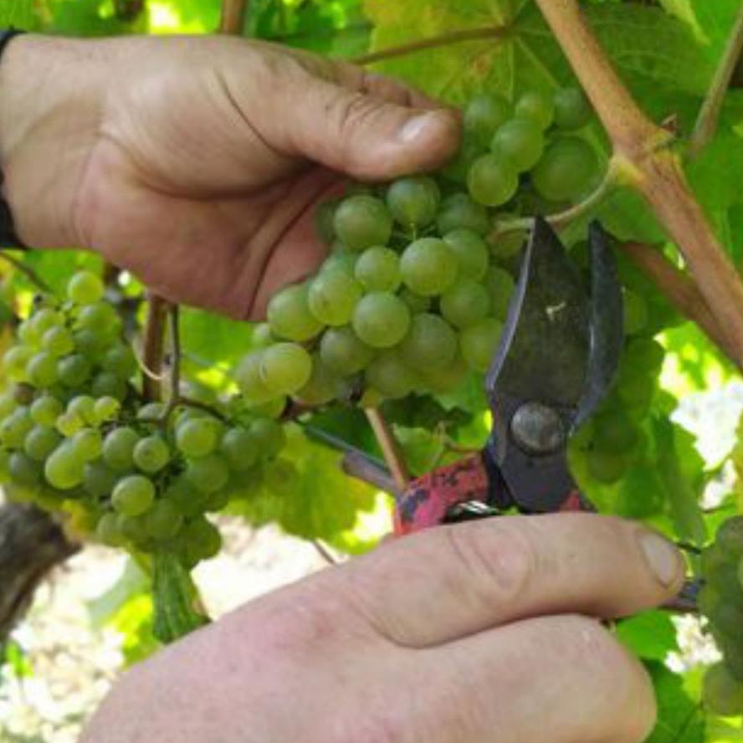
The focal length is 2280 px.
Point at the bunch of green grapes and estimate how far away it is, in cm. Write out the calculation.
Pixel: (424, 264)
Edge pixels: (252, 400), (586, 107)
Span in the image = √((586 − 252)² + (400 − 107)²) = 444 px
Actual span ≈ 12.5 cm
Distance = focal length × actual span / span in the image = 2280 × 12.5 / 444 = 64.2 cm
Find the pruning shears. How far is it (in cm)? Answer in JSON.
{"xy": [535, 400], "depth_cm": 60.7}
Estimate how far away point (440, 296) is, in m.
0.629
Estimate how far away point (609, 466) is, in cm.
78.3
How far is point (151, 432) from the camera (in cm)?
80.8
